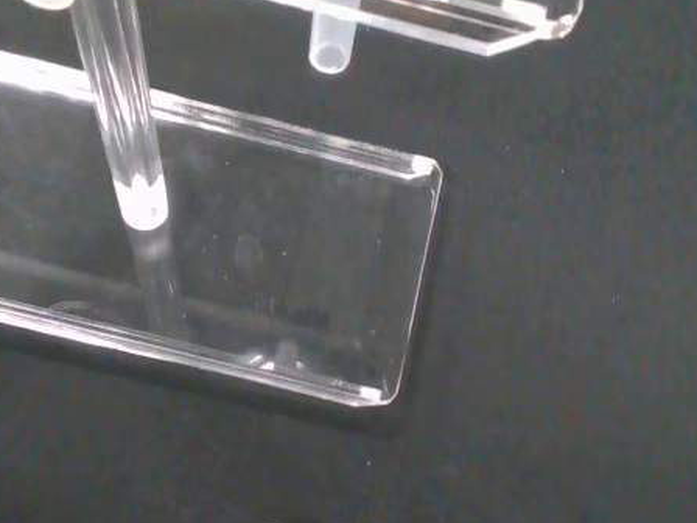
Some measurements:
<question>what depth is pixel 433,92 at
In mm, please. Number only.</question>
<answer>373</answer>
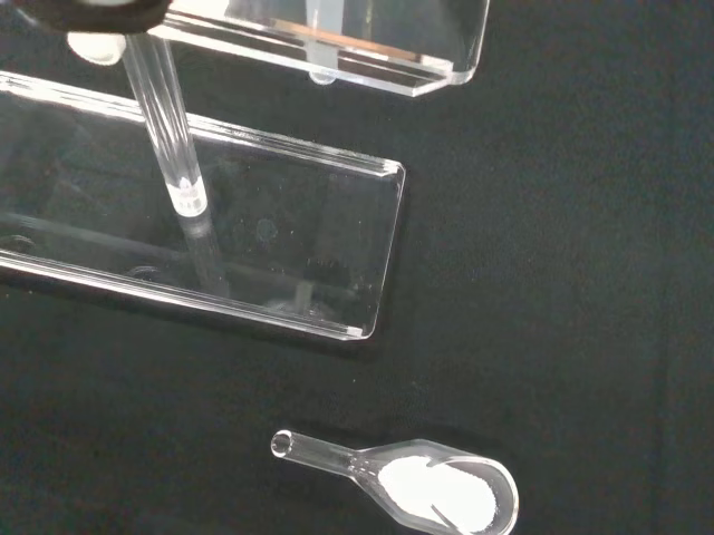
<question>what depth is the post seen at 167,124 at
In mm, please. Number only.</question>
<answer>259</answer>
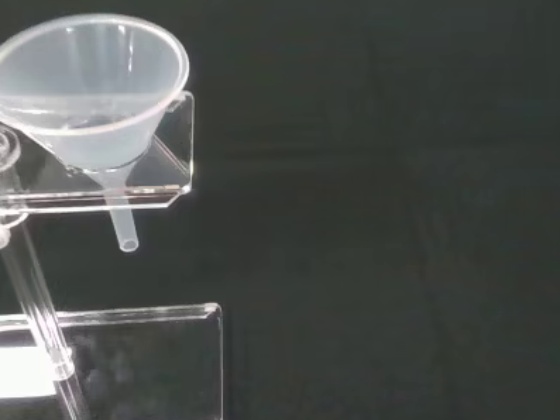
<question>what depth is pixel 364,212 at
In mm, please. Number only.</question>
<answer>643</answer>
